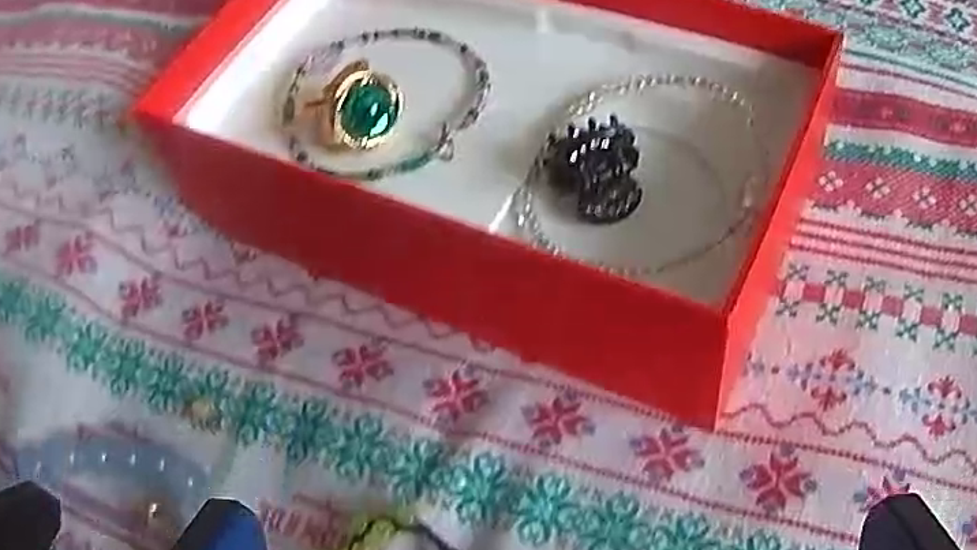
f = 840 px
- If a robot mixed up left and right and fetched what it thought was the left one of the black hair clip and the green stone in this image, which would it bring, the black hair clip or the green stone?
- the black hair clip
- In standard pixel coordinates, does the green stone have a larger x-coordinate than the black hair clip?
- no
